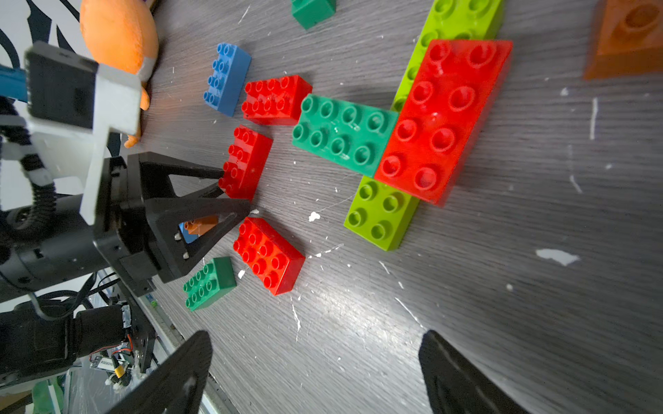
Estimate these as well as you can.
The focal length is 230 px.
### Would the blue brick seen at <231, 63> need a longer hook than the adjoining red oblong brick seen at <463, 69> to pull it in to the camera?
yes

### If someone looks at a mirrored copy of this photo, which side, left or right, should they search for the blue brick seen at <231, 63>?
right

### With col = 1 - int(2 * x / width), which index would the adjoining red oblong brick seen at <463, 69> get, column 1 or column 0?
column 0

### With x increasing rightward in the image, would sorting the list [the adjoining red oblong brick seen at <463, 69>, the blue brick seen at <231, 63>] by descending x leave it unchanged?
yes

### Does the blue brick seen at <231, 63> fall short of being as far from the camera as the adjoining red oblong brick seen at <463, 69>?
no

